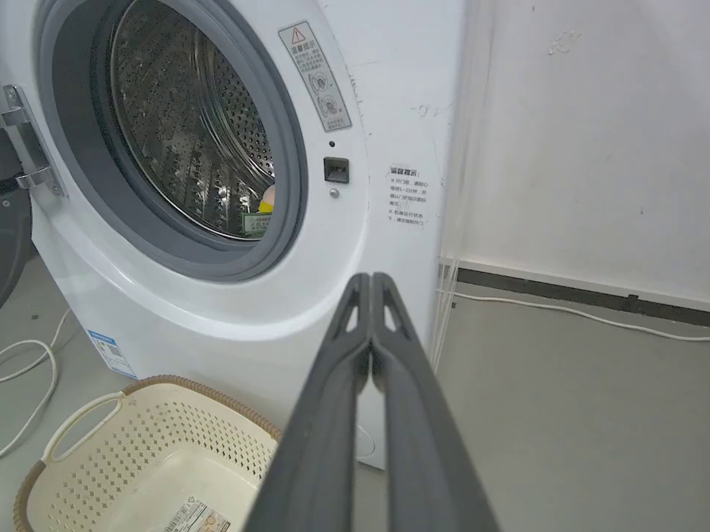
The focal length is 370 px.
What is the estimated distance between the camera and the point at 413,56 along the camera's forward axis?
260 mm

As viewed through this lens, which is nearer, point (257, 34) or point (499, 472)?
point (257, 34)

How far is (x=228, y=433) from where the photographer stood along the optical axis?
52.2 cm

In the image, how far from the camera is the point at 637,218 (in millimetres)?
691

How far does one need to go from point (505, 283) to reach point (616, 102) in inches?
15.98

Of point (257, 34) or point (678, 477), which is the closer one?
point (257, 34)

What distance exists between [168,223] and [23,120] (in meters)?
0.198

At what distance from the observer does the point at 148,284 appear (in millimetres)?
530

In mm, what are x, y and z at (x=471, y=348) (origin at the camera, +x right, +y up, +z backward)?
(252, -177, -764)

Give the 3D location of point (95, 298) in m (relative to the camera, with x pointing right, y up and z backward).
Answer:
(-0.410, -0.052, -0.573)

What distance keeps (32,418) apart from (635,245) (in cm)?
123.6

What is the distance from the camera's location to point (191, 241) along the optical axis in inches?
20.63

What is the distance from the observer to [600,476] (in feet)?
1.721

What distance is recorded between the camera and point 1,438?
0.635m

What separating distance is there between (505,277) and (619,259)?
0.748 ft

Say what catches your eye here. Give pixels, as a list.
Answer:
- plush (265, 207)
- looped cord (52, 386)

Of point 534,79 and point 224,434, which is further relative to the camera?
point 534,79

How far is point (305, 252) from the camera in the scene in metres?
0.398
